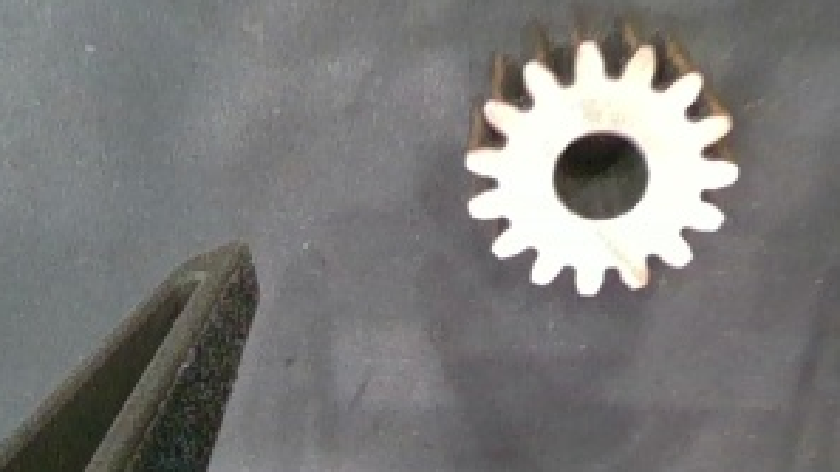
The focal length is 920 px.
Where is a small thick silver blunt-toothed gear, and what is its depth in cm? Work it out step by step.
Location: (603, 122)
Opposite edges: (467, 168), (716, 152)
Apparent size = √((716 − 467)² + (168 − 152)²) = 250 px
Real size ≈ 3.9 cm
Depth = focal length × real size / apparent size = 920 × 3.9 / 250 = 14.4 cm
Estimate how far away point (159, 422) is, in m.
0.091
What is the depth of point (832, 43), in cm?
15.6
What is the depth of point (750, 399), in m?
0.195
